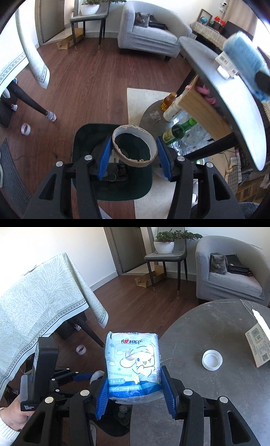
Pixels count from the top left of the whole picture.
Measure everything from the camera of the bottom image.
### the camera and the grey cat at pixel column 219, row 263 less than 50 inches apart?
yep

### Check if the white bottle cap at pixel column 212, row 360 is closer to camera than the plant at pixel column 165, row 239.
yep

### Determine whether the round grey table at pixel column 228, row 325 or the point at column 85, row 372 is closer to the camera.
the round grey table at pixel column 228, row 325

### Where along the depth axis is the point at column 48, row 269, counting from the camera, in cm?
around 34.5 centimeters

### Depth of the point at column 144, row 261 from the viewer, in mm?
around 2399 millimeters

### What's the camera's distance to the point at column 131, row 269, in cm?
around 226.1 centimeters

